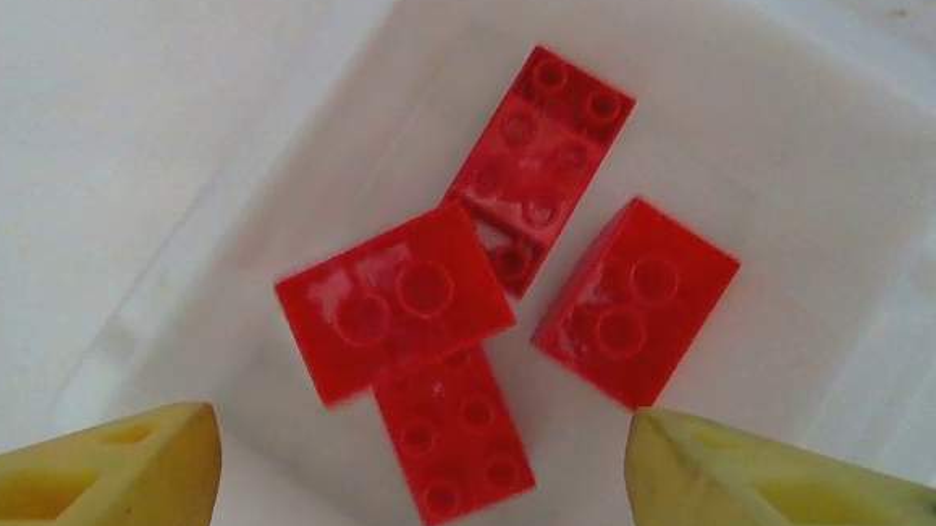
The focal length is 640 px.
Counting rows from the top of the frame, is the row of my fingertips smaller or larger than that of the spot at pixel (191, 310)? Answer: larger
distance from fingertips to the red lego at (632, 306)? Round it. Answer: ~8 cm
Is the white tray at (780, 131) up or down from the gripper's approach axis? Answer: up
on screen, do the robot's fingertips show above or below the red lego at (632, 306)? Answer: below
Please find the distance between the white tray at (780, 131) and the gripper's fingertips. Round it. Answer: ~11 cm
